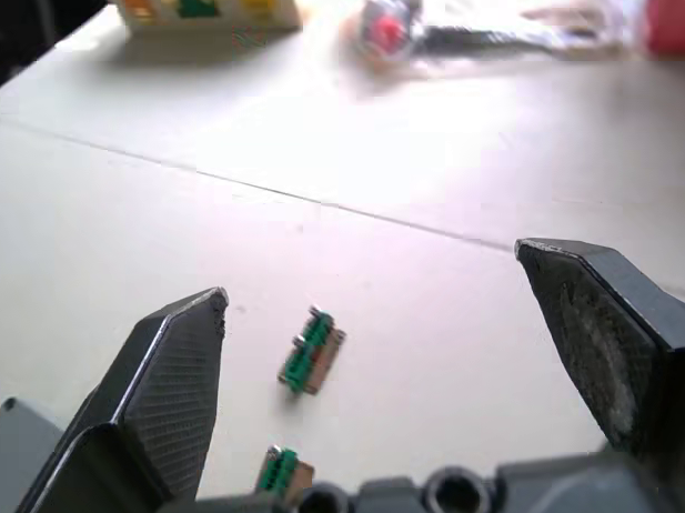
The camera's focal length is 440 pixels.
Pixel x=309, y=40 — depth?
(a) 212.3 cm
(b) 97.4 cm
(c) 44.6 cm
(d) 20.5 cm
(c)
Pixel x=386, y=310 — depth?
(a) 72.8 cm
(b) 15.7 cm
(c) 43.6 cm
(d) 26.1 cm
(d)
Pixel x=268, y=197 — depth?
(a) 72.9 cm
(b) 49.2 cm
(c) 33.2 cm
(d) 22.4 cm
(c)
